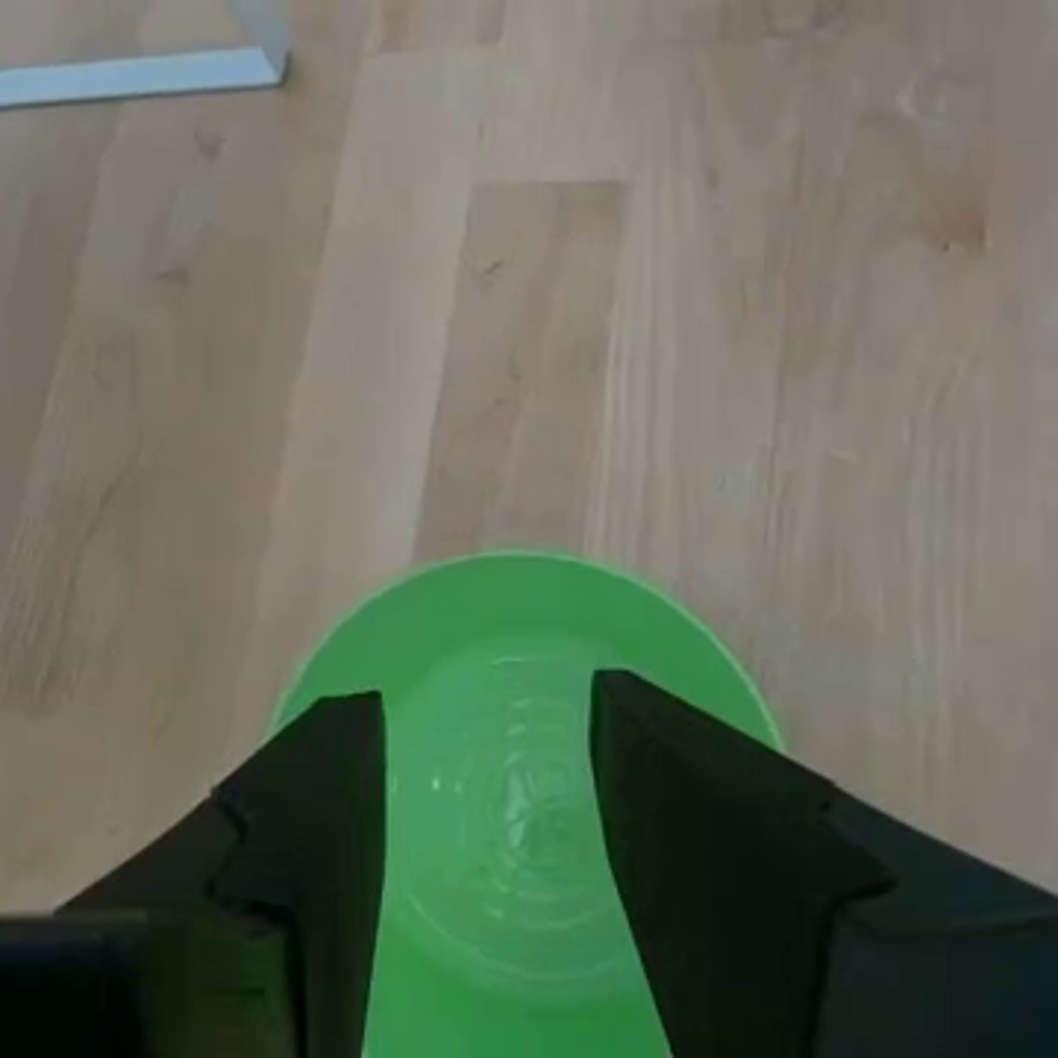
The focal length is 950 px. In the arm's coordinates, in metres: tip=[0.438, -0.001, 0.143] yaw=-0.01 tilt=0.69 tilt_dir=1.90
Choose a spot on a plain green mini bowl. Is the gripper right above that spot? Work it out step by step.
Plain green mini bowl: at (521, 733)
Going straight down, the gripper lands at: (589, 774)
Offset right in the picture ≈ -0.016 m
Offset up in the picture ≈ 0.010 m
Picture right, in the arm's axes = (cos(yaw), sin(yaw)) = (cos(-0.01), sin(-0.01)) = (1.000, -0.010)
Picture up, in the arm's axes = (-sin(yaw), cos(yaw)) = (0.010, 1.000)
Move = offset right * picture right + offset up * picture up = -0.016 * (1.000, -0.010) + 0.010 * (0.010, 1.000) = (-0.016, 0.010) m
New position = tip + move = (0.438, -0.001) + (-0.016, 0.010) = (0.422, 0.009) m
Length of the move = sqrt((-0.016)^2 + 0.010^2) = 0.019 m
Lined up (within 0.02 m)? 0.019 < 0.02, so yes
